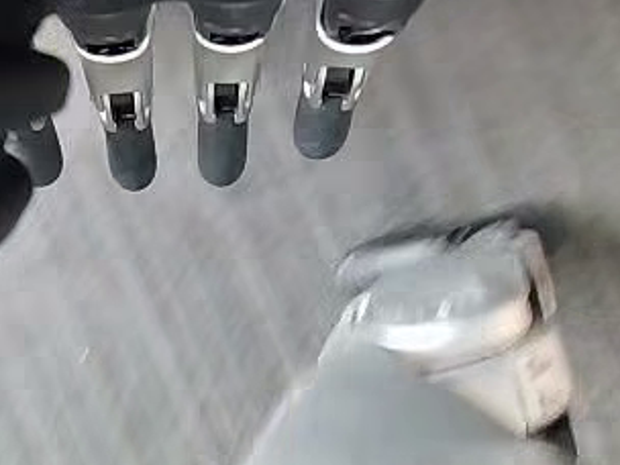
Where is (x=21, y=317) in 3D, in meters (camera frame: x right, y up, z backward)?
(-0.275, -0.082, -0.578)

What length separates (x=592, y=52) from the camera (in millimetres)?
614

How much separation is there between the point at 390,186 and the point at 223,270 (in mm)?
165

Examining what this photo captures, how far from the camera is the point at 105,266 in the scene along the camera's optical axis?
0.585 metres

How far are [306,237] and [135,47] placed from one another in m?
0.468

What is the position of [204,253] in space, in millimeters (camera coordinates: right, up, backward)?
(-97, -20, -596)

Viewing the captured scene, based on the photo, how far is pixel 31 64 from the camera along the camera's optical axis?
59 millimetres

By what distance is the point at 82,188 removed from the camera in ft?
1.881

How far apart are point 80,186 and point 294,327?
24.0cm

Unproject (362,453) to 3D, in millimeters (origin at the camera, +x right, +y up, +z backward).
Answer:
(18, -79, -236)

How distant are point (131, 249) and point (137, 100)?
0.440m

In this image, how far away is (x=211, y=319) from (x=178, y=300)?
0.036 m

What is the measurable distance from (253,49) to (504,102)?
0.472 meters

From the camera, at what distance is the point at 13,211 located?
0.202ft

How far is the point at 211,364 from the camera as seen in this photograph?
61.0 cm

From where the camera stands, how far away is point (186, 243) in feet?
1.944

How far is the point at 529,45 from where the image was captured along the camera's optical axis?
23.80 inches

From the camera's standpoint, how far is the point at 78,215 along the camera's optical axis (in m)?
0.576
